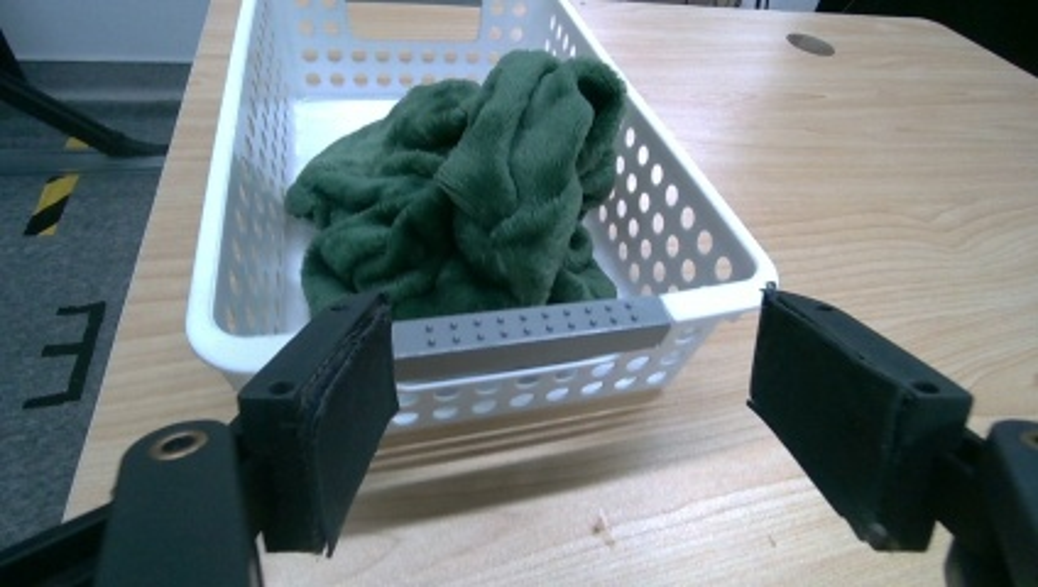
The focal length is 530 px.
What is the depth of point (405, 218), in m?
0.195
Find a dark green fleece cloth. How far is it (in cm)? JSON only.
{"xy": [444, 199], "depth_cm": 18.8}
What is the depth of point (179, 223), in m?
0.253
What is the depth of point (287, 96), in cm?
31.0
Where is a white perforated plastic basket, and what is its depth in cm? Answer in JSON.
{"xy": [488, 363], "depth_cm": 14.5}
